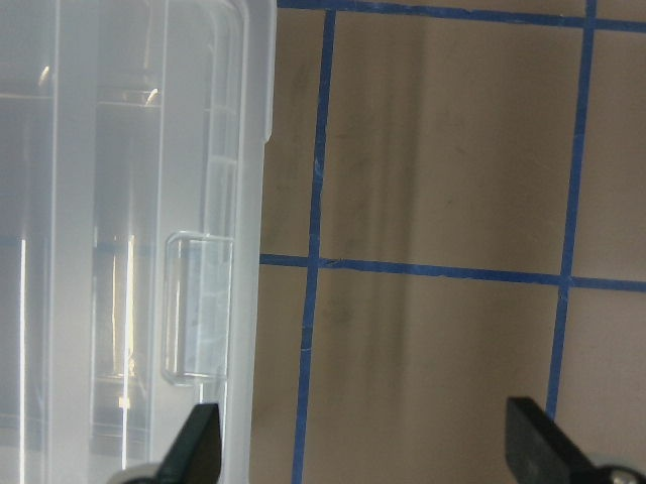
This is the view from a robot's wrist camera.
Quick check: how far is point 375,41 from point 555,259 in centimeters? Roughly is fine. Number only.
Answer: 26
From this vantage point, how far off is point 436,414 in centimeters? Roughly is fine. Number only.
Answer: 45
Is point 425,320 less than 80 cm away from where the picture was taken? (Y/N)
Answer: Y.
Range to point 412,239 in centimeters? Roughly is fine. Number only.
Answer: 44
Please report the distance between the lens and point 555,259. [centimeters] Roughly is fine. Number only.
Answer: 44
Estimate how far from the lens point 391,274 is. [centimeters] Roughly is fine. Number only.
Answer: 44
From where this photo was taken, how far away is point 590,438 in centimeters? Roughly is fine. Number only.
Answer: 45
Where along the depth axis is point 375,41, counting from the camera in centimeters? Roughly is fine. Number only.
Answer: 43
